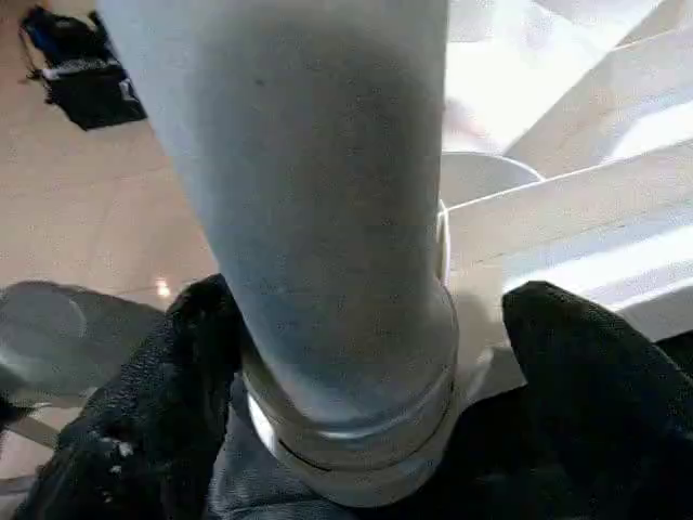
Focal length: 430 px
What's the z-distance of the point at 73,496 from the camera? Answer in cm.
About 5.5 centimetres

